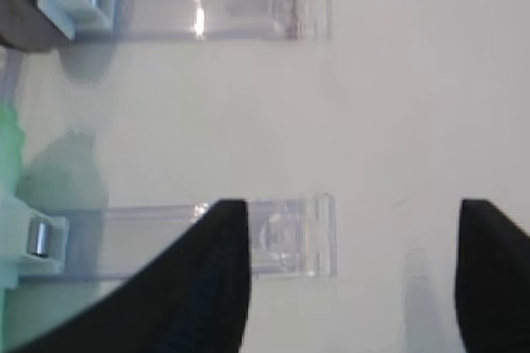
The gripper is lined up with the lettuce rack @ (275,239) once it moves 3.7 centimeters left and 9.8 centimeters down.
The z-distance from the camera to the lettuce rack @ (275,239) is 29.6 centimeters.
